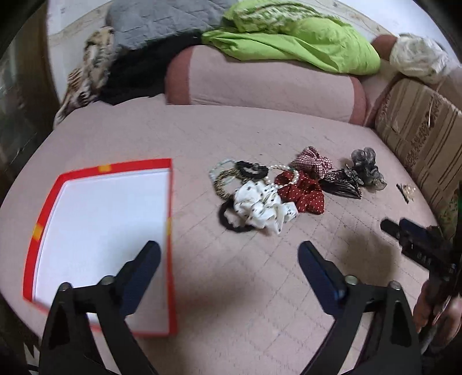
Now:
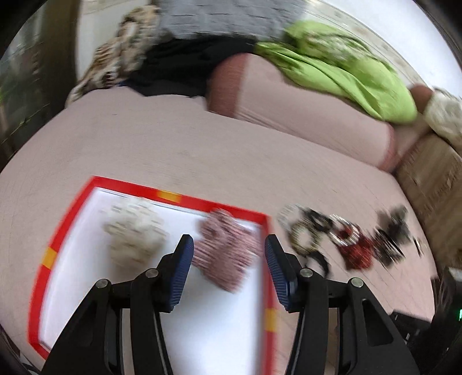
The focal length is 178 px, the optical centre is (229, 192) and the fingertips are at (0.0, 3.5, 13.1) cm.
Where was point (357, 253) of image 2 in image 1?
[294, 194]
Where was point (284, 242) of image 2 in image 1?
[210, 191]
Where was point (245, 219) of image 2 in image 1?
[155, 168]
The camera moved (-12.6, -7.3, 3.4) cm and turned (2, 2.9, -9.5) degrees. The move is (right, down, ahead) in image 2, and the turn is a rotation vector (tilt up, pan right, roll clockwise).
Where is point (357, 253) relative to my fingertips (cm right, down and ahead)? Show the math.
Match in image 1: (294, 194)
Lens distortion: too large to triangulate
Depth by eye ≈ 22.1 cm
Right of the camera ≈ 20.6 cm
Down from the camera ≈ 9.8 cm
From the fingertips = (right, down, depth) - fingertips = (20.6, 9.8, 22.1) - (0.0, 3.5, 13.1) = (20.6, 6.3, 9.0) cm
Between the fingers? no
